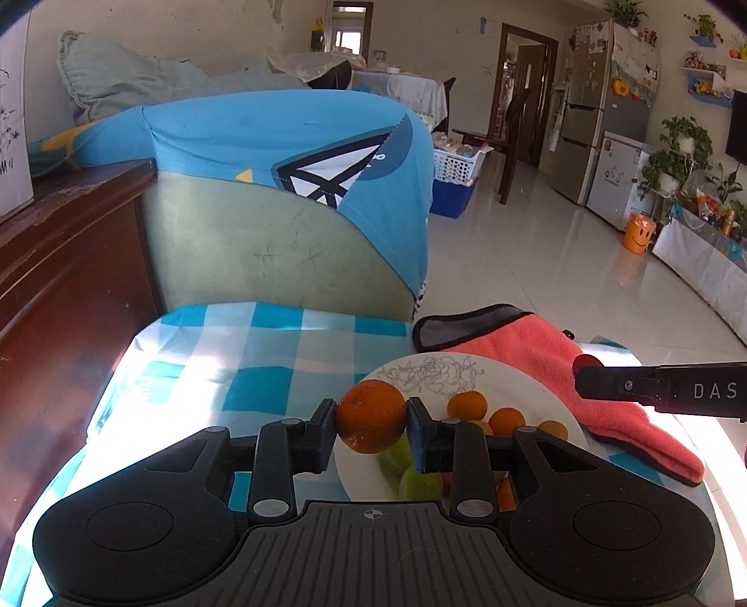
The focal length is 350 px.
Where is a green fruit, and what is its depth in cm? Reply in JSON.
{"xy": [416, 487], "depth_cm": 19.0}
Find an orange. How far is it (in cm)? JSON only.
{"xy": [372, 412], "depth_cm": 13.4}
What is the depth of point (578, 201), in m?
2.548
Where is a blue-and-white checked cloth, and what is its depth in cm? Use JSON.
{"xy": [242, 367], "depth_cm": 30.8}
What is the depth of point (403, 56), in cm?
352.7
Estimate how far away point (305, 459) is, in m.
0.098
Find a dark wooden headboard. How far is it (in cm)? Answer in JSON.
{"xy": [79, 293], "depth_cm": 21.3}
